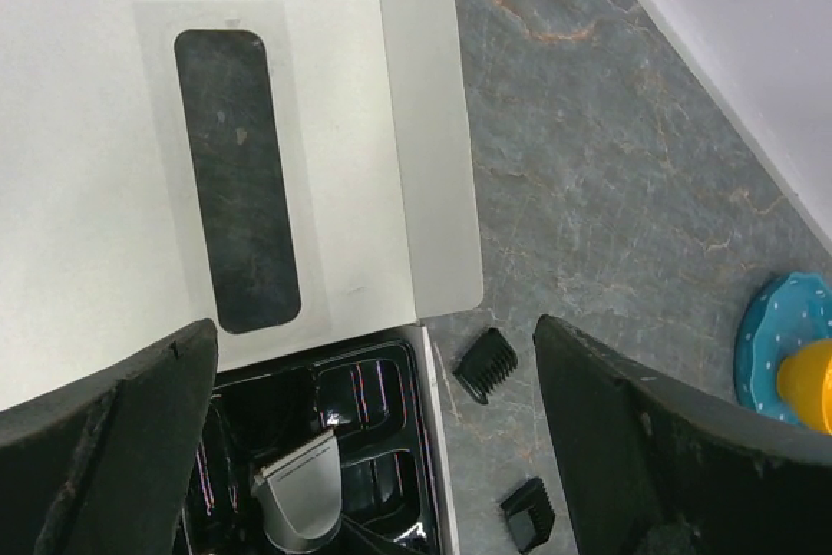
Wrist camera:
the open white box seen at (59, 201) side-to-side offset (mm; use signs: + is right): -141
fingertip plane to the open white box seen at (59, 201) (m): 0.10
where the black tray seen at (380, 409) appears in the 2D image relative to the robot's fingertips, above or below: below
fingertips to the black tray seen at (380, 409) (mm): 209
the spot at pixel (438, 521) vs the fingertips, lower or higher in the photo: lower
